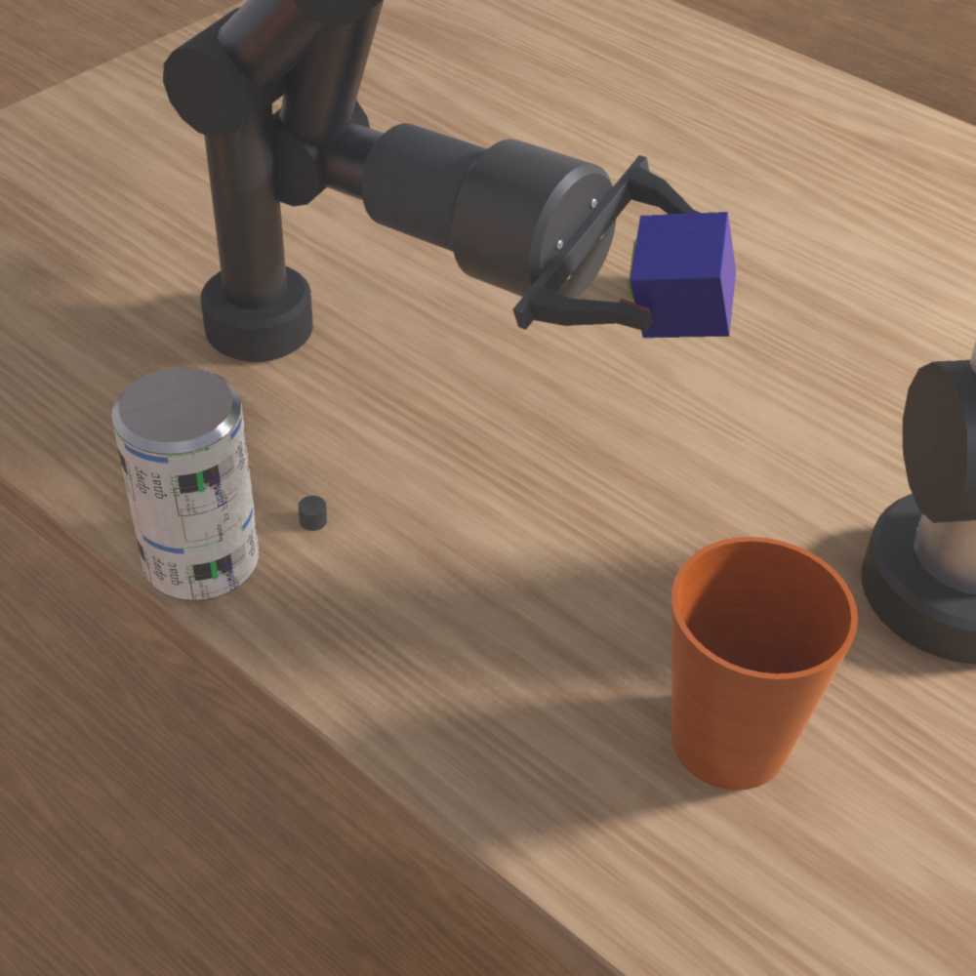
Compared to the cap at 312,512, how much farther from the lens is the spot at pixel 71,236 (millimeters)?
205 mm
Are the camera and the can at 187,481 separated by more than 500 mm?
yes
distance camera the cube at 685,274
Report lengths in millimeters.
743 mm
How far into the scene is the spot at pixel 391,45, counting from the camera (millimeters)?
1263 mm
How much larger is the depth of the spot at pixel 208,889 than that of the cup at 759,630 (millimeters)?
869 mm
